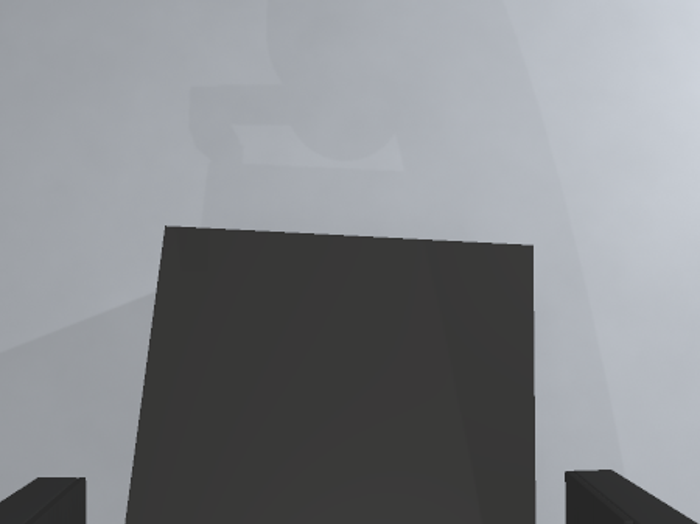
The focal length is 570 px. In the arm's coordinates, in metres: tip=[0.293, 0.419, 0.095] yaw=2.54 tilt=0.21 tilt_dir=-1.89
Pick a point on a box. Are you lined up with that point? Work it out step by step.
Box: at (333, 437)
Where the gripper would land: (342, 447)
Offset right in the image ≈ -0.004 m
Offset up in the image ≈ 0.004 m
Image right, in the arm's axes = (cos(yaw), sin(yaw)) = (cos(2.54), sin(2.54)) = (-0.824, 0.566)
Image up, in the arm's axes = (-sin(yaw), cos(yaw)) = (-0.566, -0.824)
Move = offset right × image right + offset up × image up = -0.004 × (-0.824, 0.566) + 0.004 × (-0.566, -0.824) = (0.001, -0.006) m
New position = tip + move = (0.293, 0.419) + (0.001, -0.006) = (0.294, 0.413) m
Distance to move = √(0.001² + (-0.006)²) = 0.006 m
Lined up (within 0.02 m)? 0.006 < 0.02, so yes
